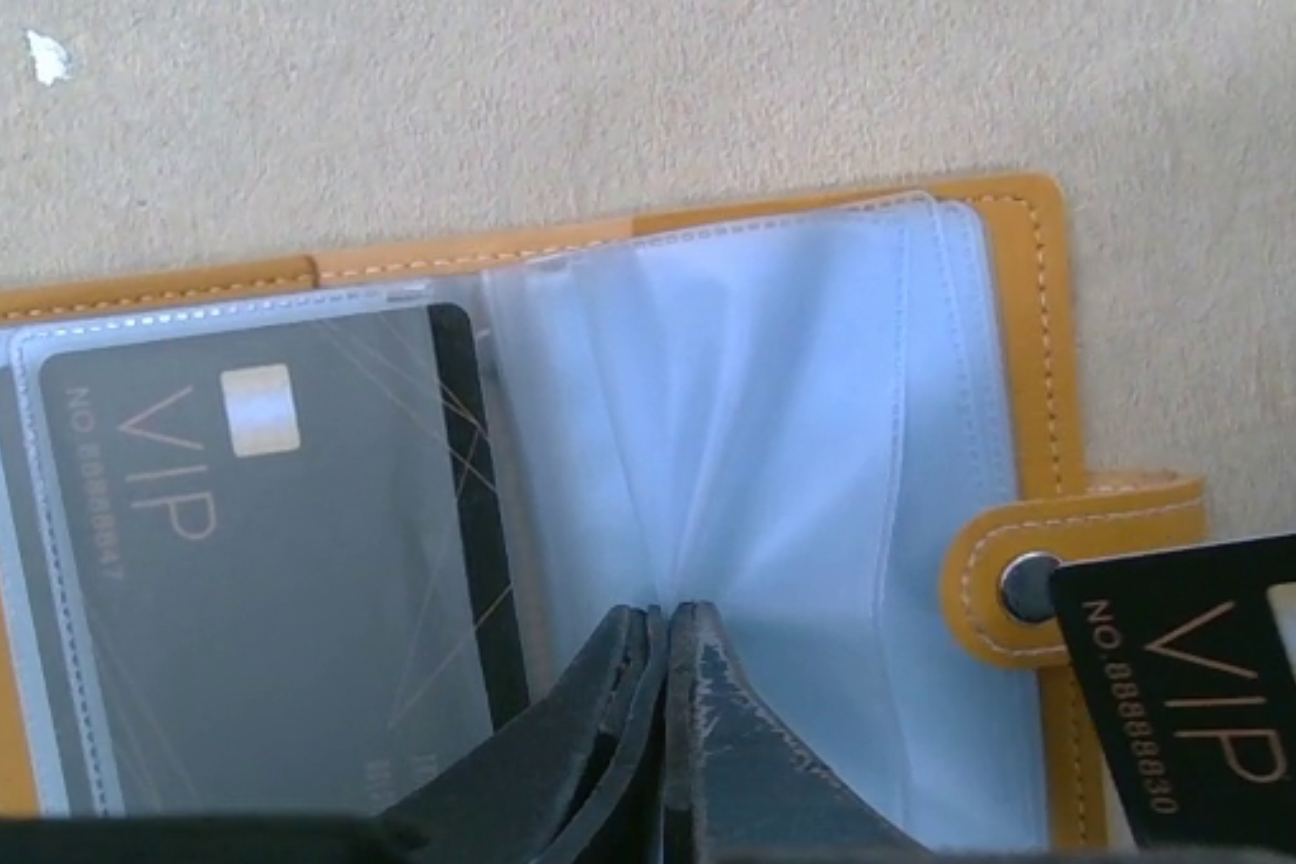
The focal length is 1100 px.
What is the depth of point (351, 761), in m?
0.143
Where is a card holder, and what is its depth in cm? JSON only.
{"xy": [989, 781], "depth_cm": 15.4}
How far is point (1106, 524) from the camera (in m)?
0.138
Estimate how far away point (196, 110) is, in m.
0.147
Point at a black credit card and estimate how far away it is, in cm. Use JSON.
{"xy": [293, 646], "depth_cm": 14.2}
